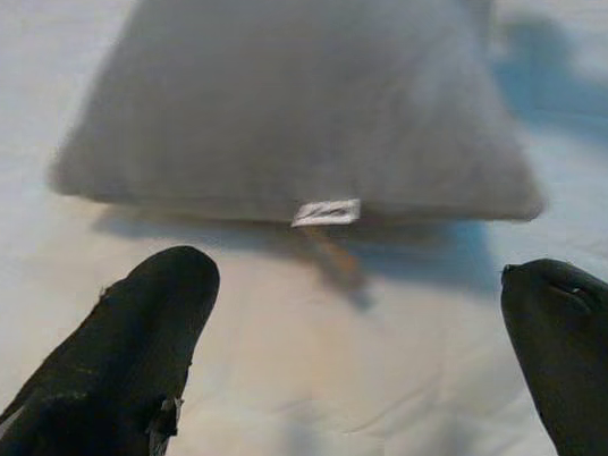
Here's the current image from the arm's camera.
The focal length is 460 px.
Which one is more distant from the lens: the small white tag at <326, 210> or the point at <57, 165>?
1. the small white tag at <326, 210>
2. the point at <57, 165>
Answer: 2
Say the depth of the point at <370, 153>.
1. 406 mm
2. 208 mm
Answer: 2
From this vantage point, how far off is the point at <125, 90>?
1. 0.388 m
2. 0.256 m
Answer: 2
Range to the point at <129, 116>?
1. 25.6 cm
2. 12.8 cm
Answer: 1
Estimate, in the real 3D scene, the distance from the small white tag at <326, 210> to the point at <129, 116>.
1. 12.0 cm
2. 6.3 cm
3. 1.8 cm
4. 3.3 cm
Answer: 1
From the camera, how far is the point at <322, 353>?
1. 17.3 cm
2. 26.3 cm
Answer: 2
